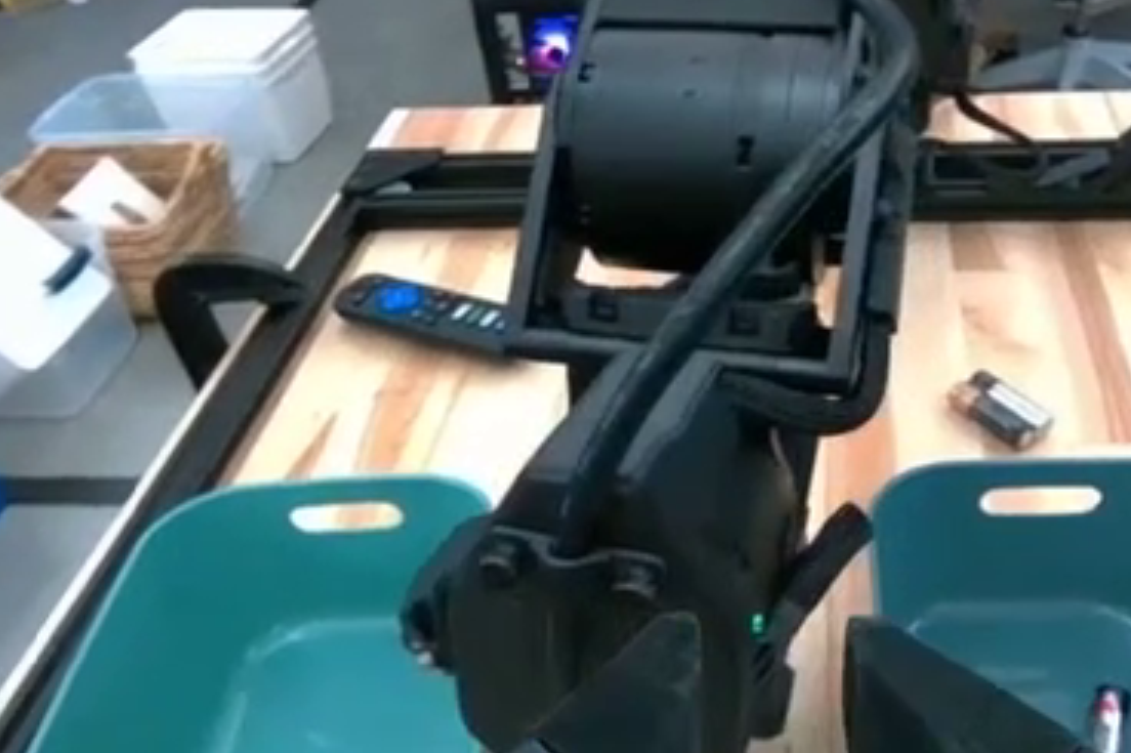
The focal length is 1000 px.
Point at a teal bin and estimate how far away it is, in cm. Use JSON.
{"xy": [250, 726], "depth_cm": 42.2}
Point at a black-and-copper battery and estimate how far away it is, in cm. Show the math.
Position in the image: (988, 401)
Endpoints: (964, 385), (1041, 436)
Size in pixels = sqrt((1041 - 964)^2 + (436 - 385)^2) = 92 px
True size: about 4.9 cm
Depth = focal length * true size / size in pixels = 1000 * 4.9 / 92 = 53.3 cm
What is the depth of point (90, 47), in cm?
338.7
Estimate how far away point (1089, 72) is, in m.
2.446
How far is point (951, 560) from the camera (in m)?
0.421
